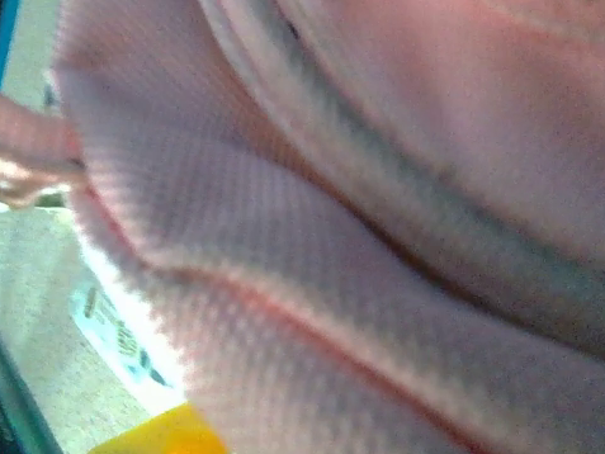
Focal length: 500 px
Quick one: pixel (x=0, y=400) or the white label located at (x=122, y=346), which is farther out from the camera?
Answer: pixel (x=0, y=400)
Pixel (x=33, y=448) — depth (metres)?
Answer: 0.401 metres
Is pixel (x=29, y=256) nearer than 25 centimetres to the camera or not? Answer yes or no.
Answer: no
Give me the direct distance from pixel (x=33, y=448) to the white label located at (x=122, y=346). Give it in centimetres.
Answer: 19.4 centimetres
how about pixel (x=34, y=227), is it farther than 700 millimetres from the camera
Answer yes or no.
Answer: no
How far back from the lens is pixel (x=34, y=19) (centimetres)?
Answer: 47.7 centimetres
